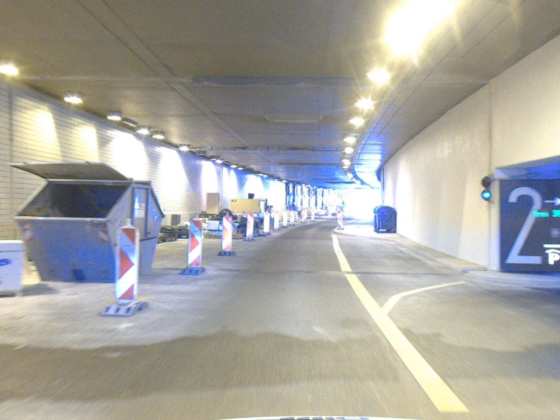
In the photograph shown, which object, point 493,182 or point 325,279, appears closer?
point 325,279

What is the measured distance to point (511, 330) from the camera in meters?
7.20

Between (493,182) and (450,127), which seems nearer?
(493,182)

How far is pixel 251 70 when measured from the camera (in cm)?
1288

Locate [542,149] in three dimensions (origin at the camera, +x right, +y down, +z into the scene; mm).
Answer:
(4988, -1102, 10604)

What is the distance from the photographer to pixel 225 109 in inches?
712

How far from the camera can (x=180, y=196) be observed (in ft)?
99.8

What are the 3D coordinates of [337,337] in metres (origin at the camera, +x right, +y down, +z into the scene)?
(0.71, 1.49, 6.92)

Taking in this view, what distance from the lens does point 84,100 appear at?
16934mm

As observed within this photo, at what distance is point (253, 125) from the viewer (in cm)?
2163

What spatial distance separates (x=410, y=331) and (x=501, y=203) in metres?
6.96

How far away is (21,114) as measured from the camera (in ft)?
47.7

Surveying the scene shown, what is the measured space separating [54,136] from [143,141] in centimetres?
831

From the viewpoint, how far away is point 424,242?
880 inches

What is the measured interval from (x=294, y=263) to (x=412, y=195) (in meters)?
11.4

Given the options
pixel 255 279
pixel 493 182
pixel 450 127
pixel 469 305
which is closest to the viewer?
pixel 469 305

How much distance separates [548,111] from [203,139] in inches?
739

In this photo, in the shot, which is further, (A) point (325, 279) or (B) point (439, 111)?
(B) point (439, 111)

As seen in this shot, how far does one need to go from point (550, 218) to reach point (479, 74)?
3485mm

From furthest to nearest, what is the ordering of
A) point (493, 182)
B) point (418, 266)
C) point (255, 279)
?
point (418, 266) > point (493, 182) > point (255, 279)

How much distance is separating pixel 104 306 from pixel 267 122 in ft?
43.0

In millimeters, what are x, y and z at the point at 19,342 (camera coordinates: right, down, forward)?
(-2937, 1421, 6466)

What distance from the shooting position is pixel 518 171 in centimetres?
1257
